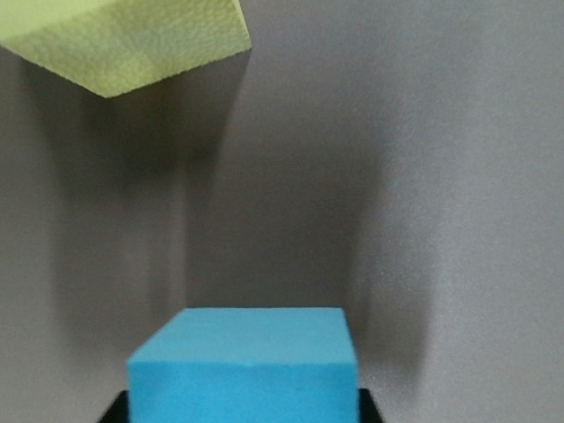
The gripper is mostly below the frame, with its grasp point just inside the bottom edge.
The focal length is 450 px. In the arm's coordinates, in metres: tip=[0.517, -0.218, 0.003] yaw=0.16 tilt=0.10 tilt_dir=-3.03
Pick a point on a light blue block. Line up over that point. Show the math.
Light blue block: pixel (245, 414)
Spot straight below the gripper: (248, 395)
Error right in the image ≈ 0.010 m
Error up in the image ≈ 0.027 m (measured in the arm's xy plane; from this camera angle, the point appears below the landing spot)
Image right, in the arm's axes = (cos(yaw), sin(yaw)) = (cos(0.16), sin(0.16)) = (0.987, 0.159)
Image up, in the arm's axes = (-sin(yaw), cos(yaw)) = (-0.159, 0.987)
Move = error right × image right + error up × image up = 0.010 × (0.987, 0.159) + 0.027 × (-0.159, 0.987) = (0.006, 0.028) m
New position = tip + move = (0.517, -0.218) + (0.006, 0.028) = (0.523, -0.190) m
Length of the move = √(0.006² + 0.028²) = 0.029 m
Lined up already (within 0.02 m)? 0.029 ≥ 0.02, so no
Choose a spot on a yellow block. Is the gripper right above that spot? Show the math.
Yellow block: pixel (117, 29)
Spot straight below the gripper: (248, 395)
Error right in the image ≈ -0.026 m
Error up in the image ≈ 0.122 m
Image right, in the arm's axes = (cos(yaw), sin(yaw)) = (cos(0.16), sin(0.16)) = (0.987, 0.159)
Image up, in the arm's axes = (-sin(yaw), cos(yaw)) = (-0.159, 0.987)
Move = error right × image right + error up × image up = -0.026 × (0.987, 0.159) + 0.122 × (-0.159, 0.987) = (-0.045, 0.116) m
New position = tip + move = (0.517, -0.218) + (-0.045, 0.116) = (0.472, -0.102) m
Length of the move = √((-0.045)² + 0.116²) = 0.124 m
Lined up (within 0.02 m)? 0.124 ≥ 0.02, so no
